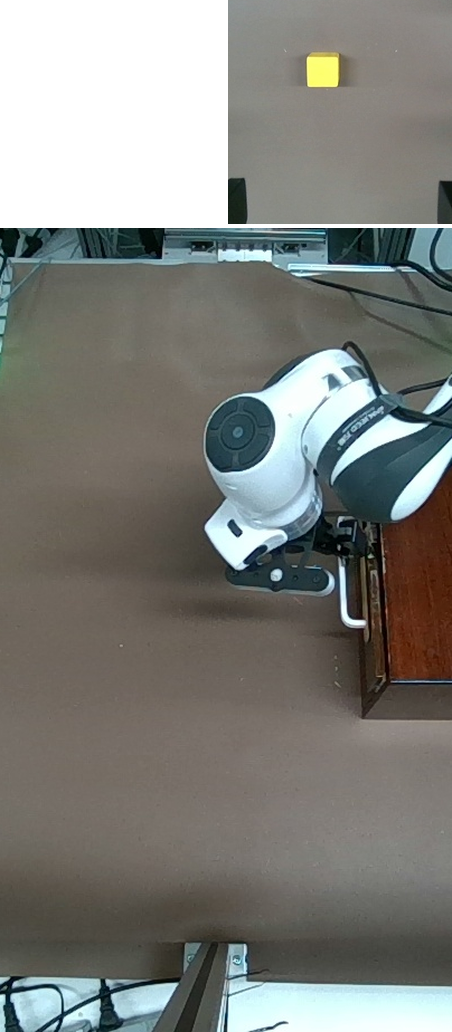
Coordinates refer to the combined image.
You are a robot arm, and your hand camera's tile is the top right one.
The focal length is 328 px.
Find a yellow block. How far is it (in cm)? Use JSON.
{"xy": [322, 70], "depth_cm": 51.9}
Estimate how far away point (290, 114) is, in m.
0.59
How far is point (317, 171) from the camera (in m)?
0.61
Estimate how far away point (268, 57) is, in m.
0.57
